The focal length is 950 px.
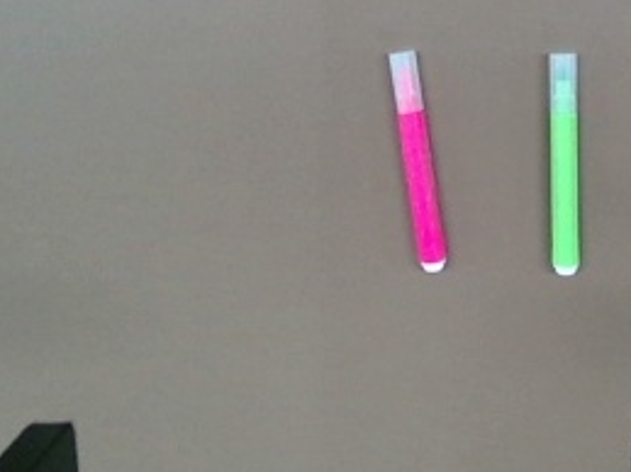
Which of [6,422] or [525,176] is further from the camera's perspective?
[6,422]

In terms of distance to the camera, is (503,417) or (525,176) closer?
(525,176)

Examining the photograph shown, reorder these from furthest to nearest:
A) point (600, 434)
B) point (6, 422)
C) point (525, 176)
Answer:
point (6, 422)
point (600, 434)
point (525, 176)

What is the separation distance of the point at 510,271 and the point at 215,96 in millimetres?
205

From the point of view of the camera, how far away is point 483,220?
561 mm

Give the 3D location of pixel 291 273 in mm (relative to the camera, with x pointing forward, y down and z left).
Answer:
(587, 22, 13)

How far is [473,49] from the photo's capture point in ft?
1.754

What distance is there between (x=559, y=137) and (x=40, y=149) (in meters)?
0.310

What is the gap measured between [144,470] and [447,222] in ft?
0.824

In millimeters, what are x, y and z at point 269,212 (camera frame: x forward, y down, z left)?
(579, -15, 27)

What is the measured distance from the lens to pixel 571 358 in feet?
1.893

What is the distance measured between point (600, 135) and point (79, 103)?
12.22 inches

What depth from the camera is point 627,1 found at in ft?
1.689

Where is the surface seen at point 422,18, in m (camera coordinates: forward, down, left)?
(0.534, -0.126, -0.062)

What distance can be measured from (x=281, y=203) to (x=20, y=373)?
200mm

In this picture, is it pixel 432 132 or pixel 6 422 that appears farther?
pixel 6 422

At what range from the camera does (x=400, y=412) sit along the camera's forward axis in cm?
60.1

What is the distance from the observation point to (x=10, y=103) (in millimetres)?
583

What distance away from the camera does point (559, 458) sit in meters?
0.596

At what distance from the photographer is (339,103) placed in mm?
555

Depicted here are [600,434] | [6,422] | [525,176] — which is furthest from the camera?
[6,422]

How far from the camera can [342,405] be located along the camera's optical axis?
0.606 metres

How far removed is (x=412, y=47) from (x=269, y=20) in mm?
85
